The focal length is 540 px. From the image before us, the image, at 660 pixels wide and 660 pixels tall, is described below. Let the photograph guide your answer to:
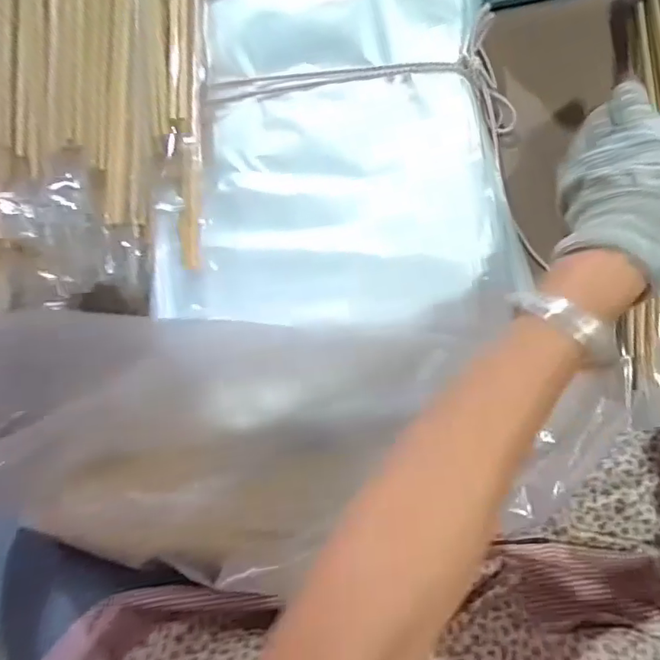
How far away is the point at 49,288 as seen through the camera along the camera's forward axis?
15.93 inches

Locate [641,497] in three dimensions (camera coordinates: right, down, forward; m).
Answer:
(0.233, 0.123, 0.396)

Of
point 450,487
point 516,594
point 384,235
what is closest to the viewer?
point 450,487

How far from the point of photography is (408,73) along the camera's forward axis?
0.34 meters

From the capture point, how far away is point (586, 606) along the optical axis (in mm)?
376

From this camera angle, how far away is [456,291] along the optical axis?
31.9 cm

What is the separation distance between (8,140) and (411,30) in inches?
10.74

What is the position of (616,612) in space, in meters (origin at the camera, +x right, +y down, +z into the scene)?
(0.197, 0.190, 0.374)

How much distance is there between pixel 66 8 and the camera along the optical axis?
0.36 m

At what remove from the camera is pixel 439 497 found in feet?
0.75

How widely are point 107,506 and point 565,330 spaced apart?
303 millimetres

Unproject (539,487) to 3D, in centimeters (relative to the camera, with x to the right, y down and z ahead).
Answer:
(11.2, 8.2, 28.7)

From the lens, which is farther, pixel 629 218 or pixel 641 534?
pixel 641 534

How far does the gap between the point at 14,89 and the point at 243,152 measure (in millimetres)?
156

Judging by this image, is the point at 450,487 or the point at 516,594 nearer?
the point at 450,487

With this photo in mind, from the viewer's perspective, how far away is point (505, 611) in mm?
383

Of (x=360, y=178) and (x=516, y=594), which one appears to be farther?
(x=516, y=594)

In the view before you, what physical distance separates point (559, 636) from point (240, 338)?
279 mm

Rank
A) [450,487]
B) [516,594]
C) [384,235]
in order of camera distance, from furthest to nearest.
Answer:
1. [516,594]
2. [384,235]
3. [450,487]

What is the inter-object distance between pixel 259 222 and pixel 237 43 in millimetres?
128

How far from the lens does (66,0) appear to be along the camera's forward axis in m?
0.36

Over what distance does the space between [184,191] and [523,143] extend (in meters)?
0.24

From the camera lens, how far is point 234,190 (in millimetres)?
353
